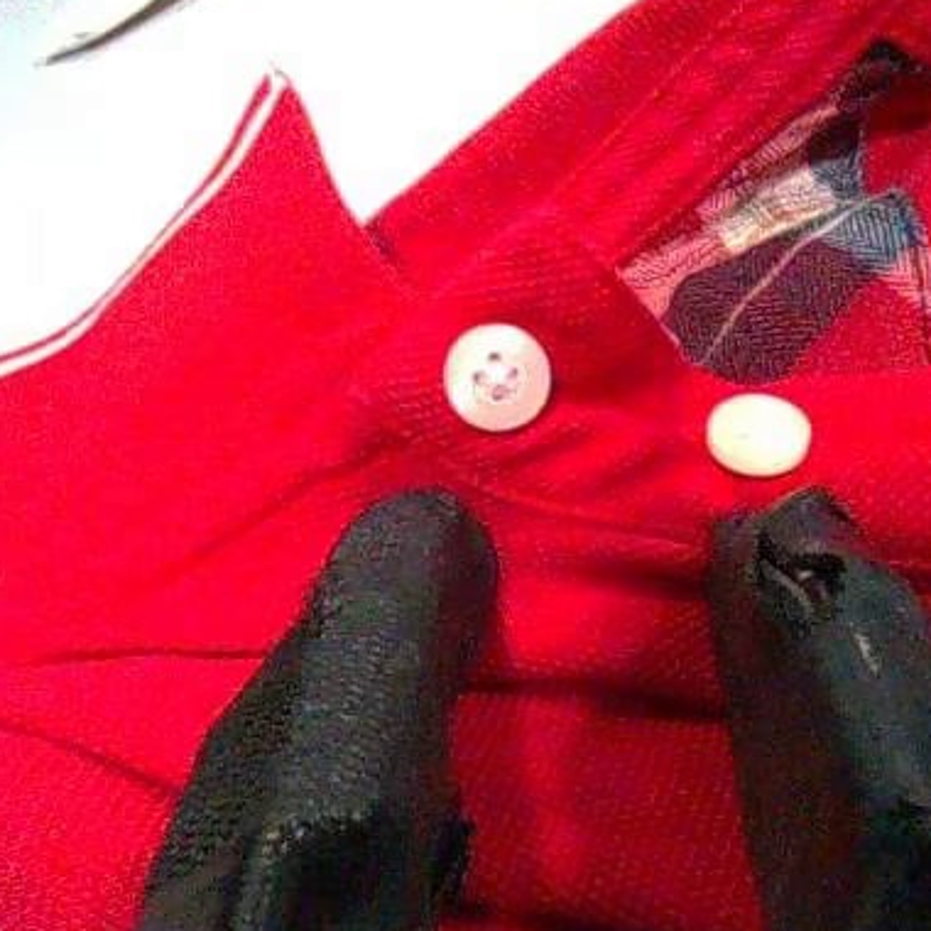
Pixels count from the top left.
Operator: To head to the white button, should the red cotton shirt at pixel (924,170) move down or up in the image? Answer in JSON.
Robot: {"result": "down"}
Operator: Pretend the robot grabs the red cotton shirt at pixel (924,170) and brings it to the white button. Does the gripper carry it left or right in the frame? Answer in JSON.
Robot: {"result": "left"}
